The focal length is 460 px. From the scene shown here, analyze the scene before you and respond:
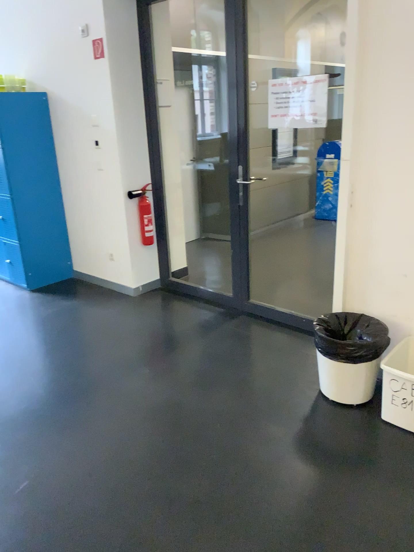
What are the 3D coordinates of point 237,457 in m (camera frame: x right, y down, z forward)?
(0.14, 0.85, 2.09)

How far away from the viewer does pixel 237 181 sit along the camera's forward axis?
11.1ft

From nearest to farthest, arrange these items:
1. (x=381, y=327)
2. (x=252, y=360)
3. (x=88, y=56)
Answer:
(x=381, y=327)
(x=252, y=360)
(x=88, y=56)

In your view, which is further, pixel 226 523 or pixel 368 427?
pixel 368 427

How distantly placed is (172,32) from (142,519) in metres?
4.24

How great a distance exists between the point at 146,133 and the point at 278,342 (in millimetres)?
2030

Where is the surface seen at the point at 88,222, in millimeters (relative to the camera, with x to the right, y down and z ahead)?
(-1095, -445, 4273)

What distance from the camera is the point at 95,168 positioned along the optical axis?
399 centimetres

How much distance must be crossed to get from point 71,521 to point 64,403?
84 cm

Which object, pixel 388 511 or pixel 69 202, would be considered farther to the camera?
pixel 69 202

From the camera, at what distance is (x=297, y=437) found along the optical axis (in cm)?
219

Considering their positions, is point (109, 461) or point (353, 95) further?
point (353, 95)

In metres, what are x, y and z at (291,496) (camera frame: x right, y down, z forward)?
(0.34, 0.91, 1.86)

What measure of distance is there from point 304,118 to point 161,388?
189cm

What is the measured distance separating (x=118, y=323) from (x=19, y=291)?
51.4 inches

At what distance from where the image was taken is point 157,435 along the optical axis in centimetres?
226

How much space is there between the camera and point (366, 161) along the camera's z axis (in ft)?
7.82

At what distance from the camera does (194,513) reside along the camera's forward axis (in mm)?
1801

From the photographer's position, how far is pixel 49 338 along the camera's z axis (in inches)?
131

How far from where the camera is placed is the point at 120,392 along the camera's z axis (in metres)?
2.63

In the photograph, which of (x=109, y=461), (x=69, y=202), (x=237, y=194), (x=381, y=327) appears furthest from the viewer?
(x=69, y=202)

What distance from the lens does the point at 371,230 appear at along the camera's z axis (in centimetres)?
248

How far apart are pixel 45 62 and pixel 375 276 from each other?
11.1ft
